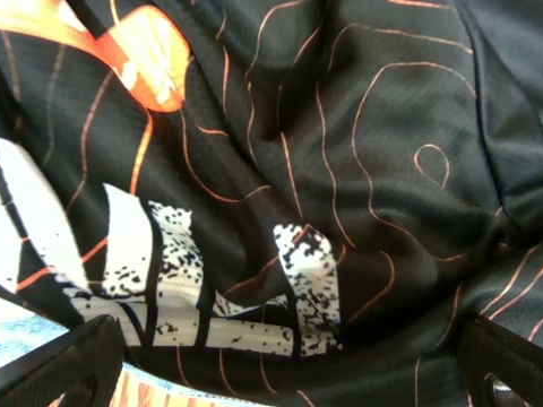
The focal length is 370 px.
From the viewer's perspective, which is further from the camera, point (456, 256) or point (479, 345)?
point (456, 256)

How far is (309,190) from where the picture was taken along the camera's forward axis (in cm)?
10.2

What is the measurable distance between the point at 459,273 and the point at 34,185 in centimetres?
11.9

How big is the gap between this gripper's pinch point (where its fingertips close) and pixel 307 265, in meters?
0.019

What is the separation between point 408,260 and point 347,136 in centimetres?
3.8

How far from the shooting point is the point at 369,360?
9.8 cm

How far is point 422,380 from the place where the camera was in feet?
0.318

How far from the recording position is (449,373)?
0.316 ft

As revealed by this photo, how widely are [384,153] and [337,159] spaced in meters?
0.013

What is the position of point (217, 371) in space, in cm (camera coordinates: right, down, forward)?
(-1.5, 4.6, 10.2)

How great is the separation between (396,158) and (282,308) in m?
0.053

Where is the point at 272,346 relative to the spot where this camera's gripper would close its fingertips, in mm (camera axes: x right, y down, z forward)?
(-5, 6, 10)

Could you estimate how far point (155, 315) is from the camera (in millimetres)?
104

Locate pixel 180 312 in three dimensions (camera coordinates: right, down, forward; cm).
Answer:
(-2.5, 3.1, 10.5)

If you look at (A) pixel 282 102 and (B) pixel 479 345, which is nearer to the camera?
(B) pixel 479 345

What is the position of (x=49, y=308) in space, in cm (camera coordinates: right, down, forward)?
(-5.9, 2.8, 10.0)

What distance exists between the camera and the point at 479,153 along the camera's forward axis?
0.342ft

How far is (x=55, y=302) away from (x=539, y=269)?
5.14 inches

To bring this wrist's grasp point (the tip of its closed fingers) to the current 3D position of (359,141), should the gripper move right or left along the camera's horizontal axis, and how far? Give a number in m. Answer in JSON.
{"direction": "right", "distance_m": 0.020}

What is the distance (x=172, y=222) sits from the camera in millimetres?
100

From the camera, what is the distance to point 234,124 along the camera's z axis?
104 mm

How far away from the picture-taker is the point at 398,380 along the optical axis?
0.097 metres

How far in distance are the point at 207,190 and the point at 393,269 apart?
0.056 metres
